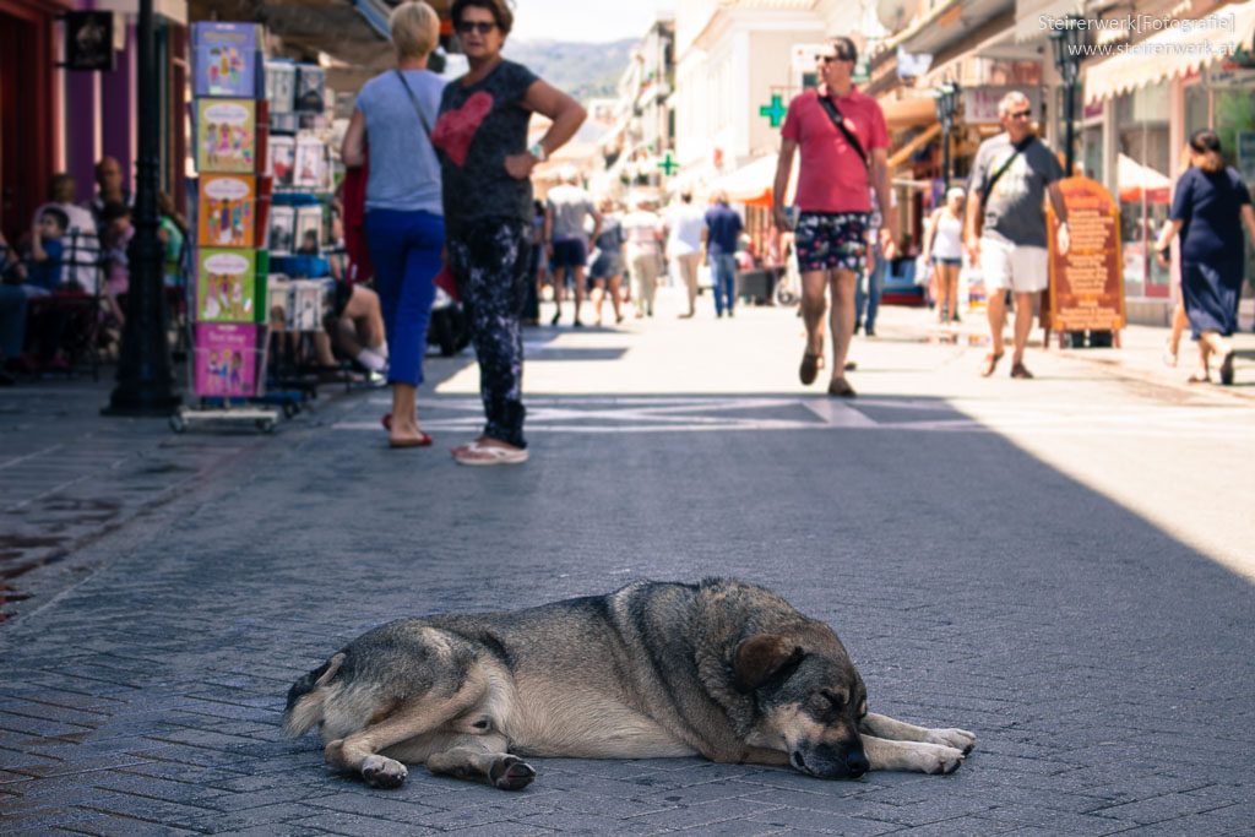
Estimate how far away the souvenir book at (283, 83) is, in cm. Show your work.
Edge pixels: (281, 59), (281, 113)
True span ≈ 32.6 cm
Apparent span = 113 − 59 = 54 px
Focal length ≈ 2140 px
Distance from the camera = focal length × true span ÷ apparent span = 2140 × 32.6 ÷ 54 = 1291.9 cm
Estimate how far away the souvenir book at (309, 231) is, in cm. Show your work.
Edge pixels: (316, 203), (315, 254)
True span ≈ 32.2 cm
Apparent span = √((316 − 315)² + (254 − 203)²) = 51 px
Distance from the camera = focal length × true span ÷ apparent span = 2140 × 32.2 ÷ 51 = 1351.1 cm
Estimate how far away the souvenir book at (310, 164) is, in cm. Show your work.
Edge pixels: (313, 135), (309, 188)
True span ≈ 33.0 cm
Apparent span = √((313 − 309)² + (188 − 135)²) = 53 px
Distance from the camera = focal length × true span ÷ apparent span = 2140 × 33.0 ÷ 53 = 1332.5 cm
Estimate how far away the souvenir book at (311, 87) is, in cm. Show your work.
Edge pixels: (310, 63), (309, 112)
True span ≈ 29.6 cm
Apparent span = √((310 − 309)² + (112 − 63)²) = 49 px
Distance from the camera = focal length × true span ÷ apparent span = 2140 × 29.6 ÷ 49 = 1292.7 cm
